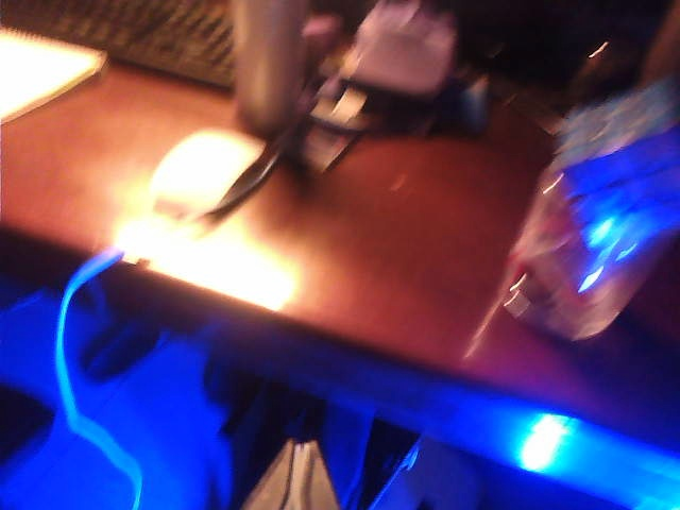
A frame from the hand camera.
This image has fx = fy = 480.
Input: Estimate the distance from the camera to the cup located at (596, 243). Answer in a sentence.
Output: From the viewpoint of this photo, the cup located at (596, 243) is 0.261 metres away.
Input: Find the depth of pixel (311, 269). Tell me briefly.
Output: Pixel (311, 269) sits 0.329 metres from the camera.
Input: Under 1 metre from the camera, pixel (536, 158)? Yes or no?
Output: Yes.
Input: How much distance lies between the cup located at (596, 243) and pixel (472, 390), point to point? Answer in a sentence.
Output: The real-world distance between the cup located at (596, 243) and pixel (472, 390) is approximately 0.105 metres.
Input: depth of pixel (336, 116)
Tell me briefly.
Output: Pixel (336, 116) sits 0.500 metres from the camera.
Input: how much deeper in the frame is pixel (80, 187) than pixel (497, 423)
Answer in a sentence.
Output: In this image, pixel (80, 187) is behind pixel (497, 423) by roughly 0.080 metres.
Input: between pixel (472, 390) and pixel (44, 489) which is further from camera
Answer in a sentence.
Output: As for pixel (472, 390) and pixel (44, 489), the farther away is pixel (44, 489).
